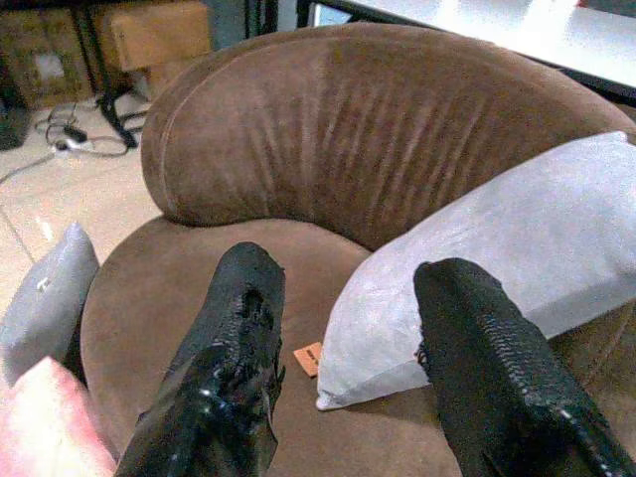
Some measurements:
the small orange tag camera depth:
56.0 cm
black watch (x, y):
No black watch visible
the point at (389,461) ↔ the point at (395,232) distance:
36.7 cm
